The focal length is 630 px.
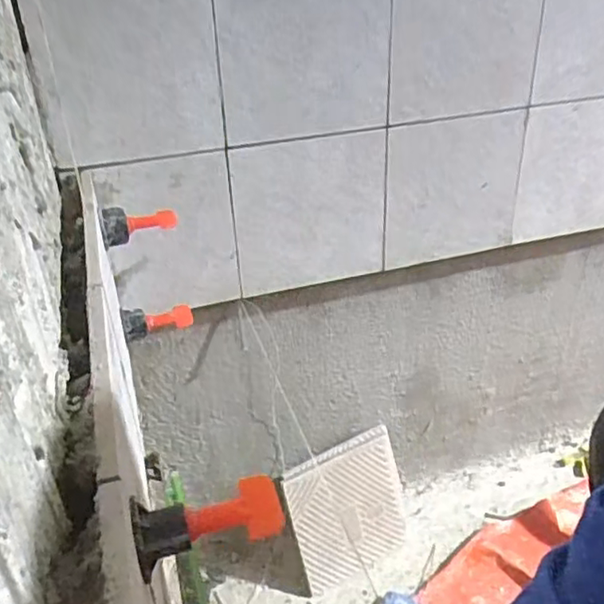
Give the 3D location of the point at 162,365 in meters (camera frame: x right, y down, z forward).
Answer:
(-0.144, 0.065, 0.653)

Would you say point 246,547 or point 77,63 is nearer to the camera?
point 77,63

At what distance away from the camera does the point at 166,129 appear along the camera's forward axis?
0.511 meters

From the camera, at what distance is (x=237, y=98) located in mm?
533

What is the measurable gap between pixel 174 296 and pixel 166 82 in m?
0.194

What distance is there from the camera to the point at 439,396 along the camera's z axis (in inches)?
31.92

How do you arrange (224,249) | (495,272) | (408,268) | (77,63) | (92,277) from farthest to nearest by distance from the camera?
(495,272) > (408,268) > (224,249) > (77,63) > (92,277)

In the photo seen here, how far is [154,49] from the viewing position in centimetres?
47.7

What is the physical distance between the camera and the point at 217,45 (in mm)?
489

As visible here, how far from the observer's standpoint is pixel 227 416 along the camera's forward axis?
717mm

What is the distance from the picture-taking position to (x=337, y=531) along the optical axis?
759 millimetres

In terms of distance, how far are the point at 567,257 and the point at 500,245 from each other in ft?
0.403

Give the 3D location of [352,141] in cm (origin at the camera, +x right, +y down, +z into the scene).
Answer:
(4.5, -14.4, 56.9)

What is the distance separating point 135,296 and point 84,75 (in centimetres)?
19.7

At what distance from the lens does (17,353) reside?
20.9cm

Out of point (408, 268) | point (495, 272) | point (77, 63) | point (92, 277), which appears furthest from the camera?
point (495, 272)

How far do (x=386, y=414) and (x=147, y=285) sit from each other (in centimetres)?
36.0

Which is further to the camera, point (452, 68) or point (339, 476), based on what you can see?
point (339, 476)

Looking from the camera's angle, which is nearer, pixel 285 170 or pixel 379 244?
pixel 285 170

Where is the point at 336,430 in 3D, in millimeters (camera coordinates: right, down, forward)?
(43, 158, 781)

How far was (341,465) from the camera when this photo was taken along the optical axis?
756mm

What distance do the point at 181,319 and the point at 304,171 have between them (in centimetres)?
17.3
